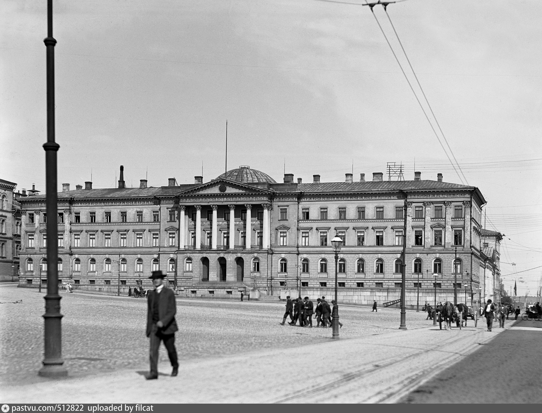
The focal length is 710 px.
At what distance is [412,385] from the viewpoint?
1324 cm

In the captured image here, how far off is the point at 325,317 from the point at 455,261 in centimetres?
3867

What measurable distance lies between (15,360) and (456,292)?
1824 inches

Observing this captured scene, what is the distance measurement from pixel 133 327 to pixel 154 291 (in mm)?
16550

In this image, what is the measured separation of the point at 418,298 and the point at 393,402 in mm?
69071

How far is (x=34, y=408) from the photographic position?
9.71 meters

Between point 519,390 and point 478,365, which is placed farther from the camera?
point 478,365

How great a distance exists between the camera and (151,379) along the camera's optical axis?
1251 centimetres

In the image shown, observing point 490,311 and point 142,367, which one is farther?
point 490,311

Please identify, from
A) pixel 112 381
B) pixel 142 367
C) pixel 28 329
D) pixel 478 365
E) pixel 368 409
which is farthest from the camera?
pixel 28 329

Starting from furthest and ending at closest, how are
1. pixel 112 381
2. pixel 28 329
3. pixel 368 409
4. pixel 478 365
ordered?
pixel 28 329
pixel 478 365
pixel 112 381
pixel 368 409

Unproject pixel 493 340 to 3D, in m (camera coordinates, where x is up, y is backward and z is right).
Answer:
(-5.55, -29.59, 9.22)

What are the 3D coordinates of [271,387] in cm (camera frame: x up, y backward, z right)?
(-310, -1227, 1)

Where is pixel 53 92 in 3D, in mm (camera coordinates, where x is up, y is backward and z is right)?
(2107, -13234, -4038)

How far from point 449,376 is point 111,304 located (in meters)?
40.0

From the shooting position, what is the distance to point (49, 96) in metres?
13.2

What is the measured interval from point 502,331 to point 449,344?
587 inches

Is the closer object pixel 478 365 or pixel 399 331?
pixel 478 365

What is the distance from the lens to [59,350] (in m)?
12.9

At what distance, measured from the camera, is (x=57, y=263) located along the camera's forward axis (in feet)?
43.3

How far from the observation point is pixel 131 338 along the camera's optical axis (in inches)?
901

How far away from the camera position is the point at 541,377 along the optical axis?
15195 millimetres

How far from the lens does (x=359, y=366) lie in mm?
16203
